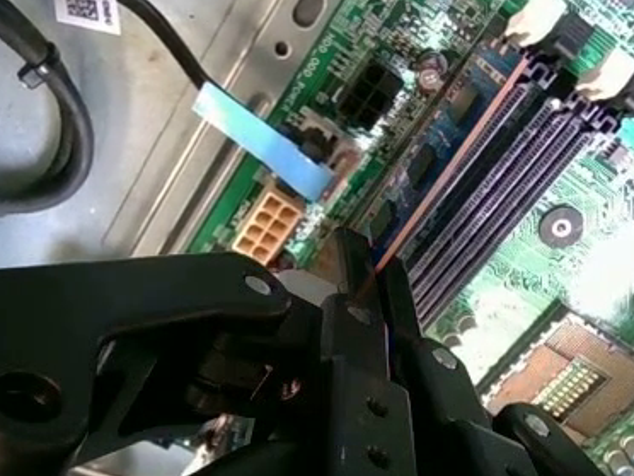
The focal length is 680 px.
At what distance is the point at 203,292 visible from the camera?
0.10 m

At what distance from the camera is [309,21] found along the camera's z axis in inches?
6.70

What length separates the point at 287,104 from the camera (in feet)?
0.56

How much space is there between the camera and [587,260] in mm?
184

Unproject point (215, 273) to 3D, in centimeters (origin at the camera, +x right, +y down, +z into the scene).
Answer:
(-1.6, 0.6, 10.8)

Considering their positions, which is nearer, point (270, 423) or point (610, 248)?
point (270, 423)

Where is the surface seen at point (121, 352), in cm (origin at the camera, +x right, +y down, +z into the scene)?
(-2.6, 1.5, 8.8)

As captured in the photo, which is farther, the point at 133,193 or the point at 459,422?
the point at 133,193

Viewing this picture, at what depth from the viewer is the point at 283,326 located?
112mm

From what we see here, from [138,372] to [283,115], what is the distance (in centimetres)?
9.3

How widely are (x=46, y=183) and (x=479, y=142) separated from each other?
116mm

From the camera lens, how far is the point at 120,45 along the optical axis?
17.8 centimetres

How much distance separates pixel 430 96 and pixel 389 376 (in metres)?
0.08

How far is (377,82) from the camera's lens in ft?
0.51

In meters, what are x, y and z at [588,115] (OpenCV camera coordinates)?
(0.062, -0.028, 0.154)

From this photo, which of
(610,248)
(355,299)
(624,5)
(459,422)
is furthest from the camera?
(610,248)

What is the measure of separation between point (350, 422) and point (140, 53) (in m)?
0.13

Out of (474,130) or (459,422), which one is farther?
(474,130)

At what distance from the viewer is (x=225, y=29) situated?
175 millimetres

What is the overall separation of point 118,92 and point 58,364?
0.407 ft

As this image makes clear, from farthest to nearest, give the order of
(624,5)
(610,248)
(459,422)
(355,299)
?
(610,248) → (624,5) → (355,299) → (459,422)

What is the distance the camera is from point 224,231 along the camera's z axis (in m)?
0.18

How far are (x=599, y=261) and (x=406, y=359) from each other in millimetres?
89
